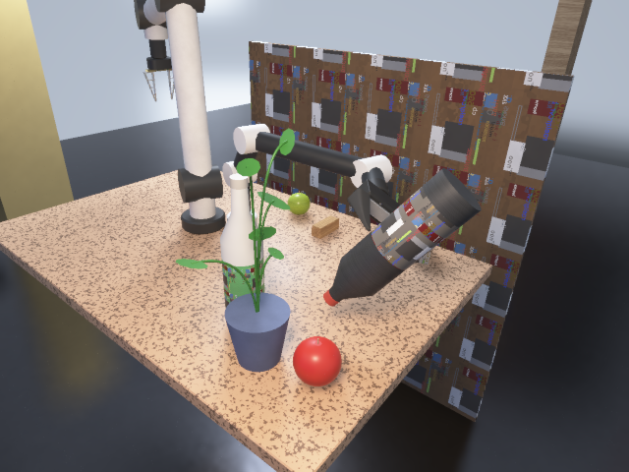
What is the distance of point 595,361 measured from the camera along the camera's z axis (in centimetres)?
199.8

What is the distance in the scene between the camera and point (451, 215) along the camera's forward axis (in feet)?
2.213

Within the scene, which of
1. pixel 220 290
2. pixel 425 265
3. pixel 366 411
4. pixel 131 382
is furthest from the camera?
pixel 131 382

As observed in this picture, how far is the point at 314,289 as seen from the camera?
0.987 m

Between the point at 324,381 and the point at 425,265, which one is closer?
the point at 324,381

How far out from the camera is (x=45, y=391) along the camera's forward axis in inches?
69.02

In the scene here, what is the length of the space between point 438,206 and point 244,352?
0.389 metres

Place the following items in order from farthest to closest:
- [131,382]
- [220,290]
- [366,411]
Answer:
[131,382], [220,290], [366,411]

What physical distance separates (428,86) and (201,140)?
2.279 feet

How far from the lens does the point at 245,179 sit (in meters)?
0.736

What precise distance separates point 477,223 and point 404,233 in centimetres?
78.9

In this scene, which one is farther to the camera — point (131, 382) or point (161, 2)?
point (131, 382)

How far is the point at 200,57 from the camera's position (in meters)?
1.061

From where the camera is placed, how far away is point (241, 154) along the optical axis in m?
1.095

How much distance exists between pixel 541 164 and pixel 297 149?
0.692 meters

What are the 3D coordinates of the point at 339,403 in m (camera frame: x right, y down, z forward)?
(0.040, 0.265, 0.710)

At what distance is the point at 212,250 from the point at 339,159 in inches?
15.63

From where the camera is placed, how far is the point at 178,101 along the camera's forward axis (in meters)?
1.084

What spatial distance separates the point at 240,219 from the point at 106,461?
1218 mm

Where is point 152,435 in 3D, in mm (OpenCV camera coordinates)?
(-575, 708, 1596)

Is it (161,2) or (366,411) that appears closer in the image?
(366,411)

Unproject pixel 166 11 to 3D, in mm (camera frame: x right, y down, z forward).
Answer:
(-332, -504, 1005)

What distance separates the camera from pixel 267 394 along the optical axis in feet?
2.366
